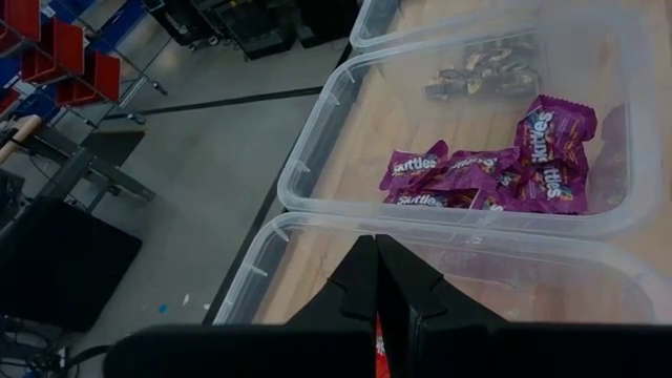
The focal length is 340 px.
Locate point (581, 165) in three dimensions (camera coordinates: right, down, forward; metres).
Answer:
(0.216, -0.024, 0.299)

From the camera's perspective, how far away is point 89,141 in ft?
12.435

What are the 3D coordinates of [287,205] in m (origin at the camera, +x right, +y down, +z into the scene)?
(-0.042, 0.011, 0.281)

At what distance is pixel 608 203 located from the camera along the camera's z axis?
11.94 inches

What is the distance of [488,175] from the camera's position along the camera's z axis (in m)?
0.325

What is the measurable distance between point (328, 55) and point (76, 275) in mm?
2096

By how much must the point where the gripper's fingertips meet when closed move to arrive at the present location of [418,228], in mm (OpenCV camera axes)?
(41, 4, 109)

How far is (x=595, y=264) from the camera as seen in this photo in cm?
16.7

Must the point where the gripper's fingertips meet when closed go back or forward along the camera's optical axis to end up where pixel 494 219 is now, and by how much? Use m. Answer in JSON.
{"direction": "forward", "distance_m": 0.091}

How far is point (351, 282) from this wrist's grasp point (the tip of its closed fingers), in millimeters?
38

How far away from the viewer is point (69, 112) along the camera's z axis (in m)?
3.839

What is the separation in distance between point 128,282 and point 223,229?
0.719m

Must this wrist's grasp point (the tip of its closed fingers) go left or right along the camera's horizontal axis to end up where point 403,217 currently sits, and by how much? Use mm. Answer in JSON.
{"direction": "right", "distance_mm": 34}

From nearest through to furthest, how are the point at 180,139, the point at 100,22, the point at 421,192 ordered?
the point at 421,192
the point at 180,139
the point at 100,22

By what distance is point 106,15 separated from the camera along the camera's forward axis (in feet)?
11.524

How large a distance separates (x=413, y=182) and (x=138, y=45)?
182.93 inches

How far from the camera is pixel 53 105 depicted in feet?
11.951

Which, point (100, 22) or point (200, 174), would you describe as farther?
point (100, 22)

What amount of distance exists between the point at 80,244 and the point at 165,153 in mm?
1036

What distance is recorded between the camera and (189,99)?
10.375ft

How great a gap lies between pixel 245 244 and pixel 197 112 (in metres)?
1.662

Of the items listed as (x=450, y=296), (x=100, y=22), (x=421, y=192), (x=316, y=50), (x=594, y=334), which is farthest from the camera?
(x=100, y=22)

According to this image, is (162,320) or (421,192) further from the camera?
(162,320)

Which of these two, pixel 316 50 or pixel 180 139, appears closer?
pixel 316 50

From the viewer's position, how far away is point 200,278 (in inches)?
69.61

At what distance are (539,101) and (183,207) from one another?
2264 mm

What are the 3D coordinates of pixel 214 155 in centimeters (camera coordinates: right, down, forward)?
(-86.8, -25.3, 238.6)
